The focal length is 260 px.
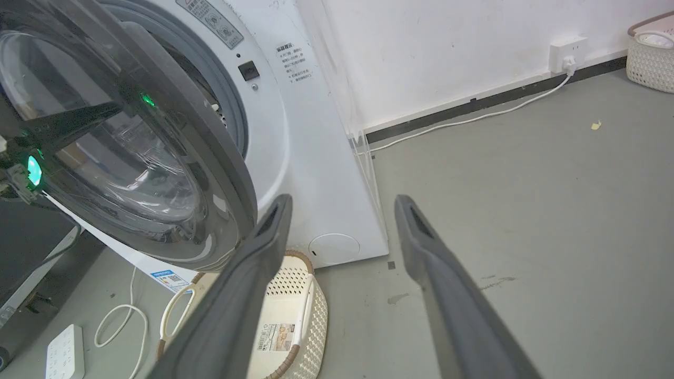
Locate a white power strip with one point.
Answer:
(62,352)

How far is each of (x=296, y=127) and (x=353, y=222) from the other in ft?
0.757

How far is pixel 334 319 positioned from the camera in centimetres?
55.8

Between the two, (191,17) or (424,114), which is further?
(424,114)

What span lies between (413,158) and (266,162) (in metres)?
0.569

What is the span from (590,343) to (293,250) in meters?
0.527

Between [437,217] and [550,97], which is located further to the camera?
[550,97]

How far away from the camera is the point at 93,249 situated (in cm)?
121.7

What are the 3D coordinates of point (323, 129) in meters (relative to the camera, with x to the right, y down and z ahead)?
(-0.017, -0.086, 0.389)

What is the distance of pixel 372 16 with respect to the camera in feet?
2.476

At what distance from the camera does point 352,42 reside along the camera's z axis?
801mm

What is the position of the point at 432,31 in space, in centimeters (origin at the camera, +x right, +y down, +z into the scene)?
(29.9, -47.4, 77.4)

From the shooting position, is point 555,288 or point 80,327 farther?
point 80,327

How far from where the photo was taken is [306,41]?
0.314 meters

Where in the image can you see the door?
[220,158]

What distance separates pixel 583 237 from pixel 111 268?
5.041 ft

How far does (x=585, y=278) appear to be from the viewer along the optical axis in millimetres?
445

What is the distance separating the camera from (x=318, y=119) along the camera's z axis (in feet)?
1.243

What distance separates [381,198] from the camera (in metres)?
0.780
